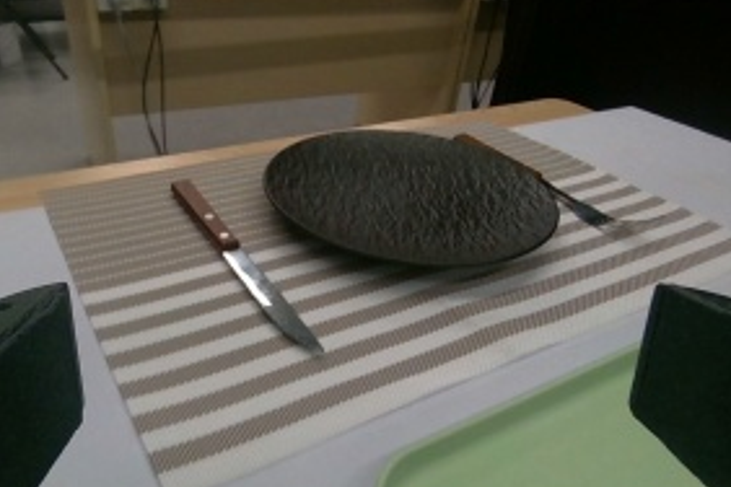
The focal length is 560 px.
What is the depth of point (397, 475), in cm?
22.2
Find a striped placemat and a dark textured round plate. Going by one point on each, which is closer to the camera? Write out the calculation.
Striped placemat: at (232, 400), depth ~ 26.3 cm
Dark textured round plate: at (416, 198), depth ~ 42.6 cm
Depths: 26.3 < 42.6
Closer to the camera: striped placemat
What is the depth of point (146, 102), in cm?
153.1
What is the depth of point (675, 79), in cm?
116.6
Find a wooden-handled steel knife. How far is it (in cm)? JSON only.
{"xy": [273, 304], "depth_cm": 31.8}
